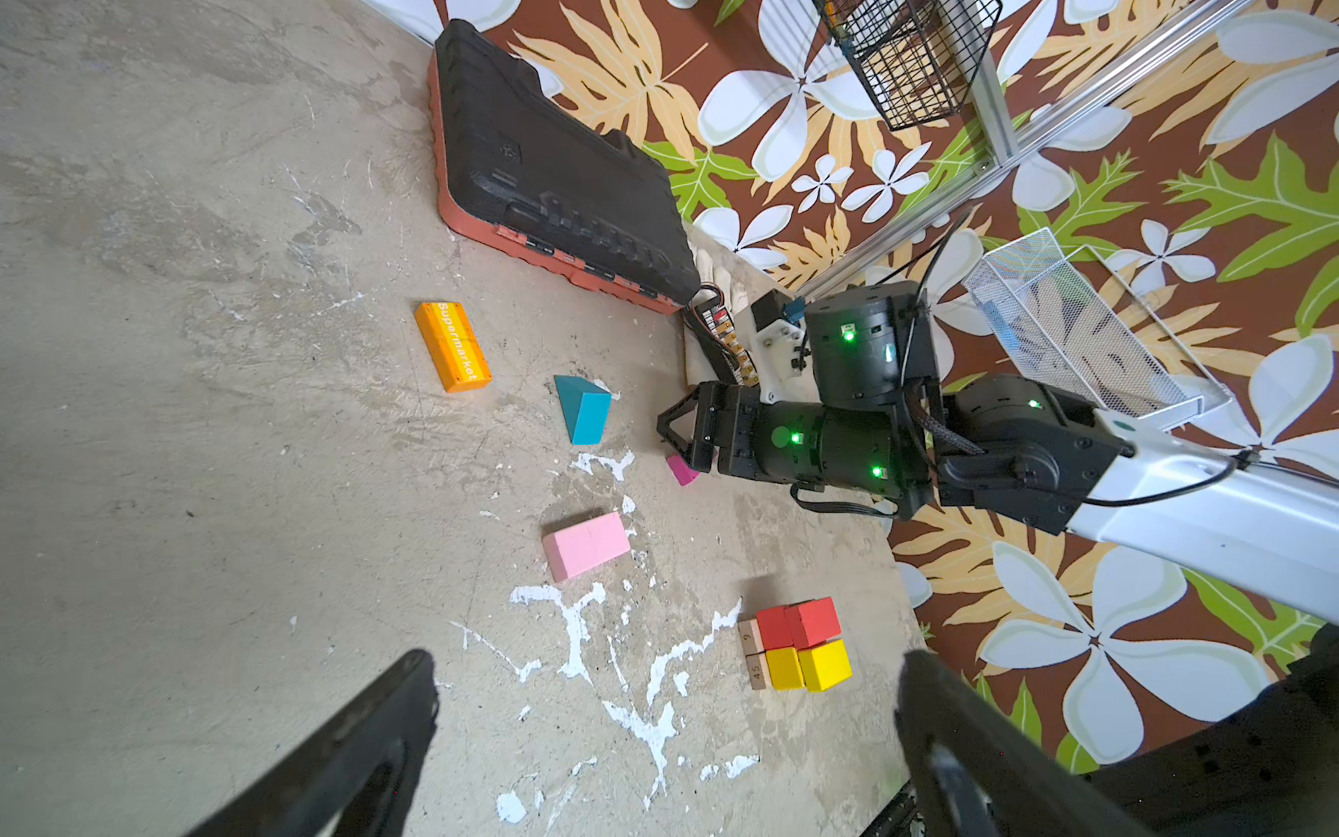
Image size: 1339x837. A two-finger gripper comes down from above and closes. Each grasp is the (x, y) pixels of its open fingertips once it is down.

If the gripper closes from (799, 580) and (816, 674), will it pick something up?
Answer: No

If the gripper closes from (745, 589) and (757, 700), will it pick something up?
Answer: No

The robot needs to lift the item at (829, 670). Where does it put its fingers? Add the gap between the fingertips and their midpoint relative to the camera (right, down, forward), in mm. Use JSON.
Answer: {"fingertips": [[784, 595], [811, 704]], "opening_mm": 81, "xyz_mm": [113, 189, 405]}

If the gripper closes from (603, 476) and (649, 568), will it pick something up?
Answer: No

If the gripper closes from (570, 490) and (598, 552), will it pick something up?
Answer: No

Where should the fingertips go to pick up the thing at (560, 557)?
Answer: [[572, 511], [597, 584]]

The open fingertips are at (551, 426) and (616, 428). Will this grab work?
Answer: Yes

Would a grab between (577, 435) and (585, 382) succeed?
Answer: No

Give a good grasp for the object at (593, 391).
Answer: [[542, 399], [614, 409]]

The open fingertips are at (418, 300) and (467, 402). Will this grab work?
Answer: Yes

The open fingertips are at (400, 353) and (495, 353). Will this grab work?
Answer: Yes

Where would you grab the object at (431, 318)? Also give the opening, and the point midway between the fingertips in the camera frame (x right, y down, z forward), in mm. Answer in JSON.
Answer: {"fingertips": [[414, 296], [489, 400]], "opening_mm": 81, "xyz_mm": [-147, -41, 320]}

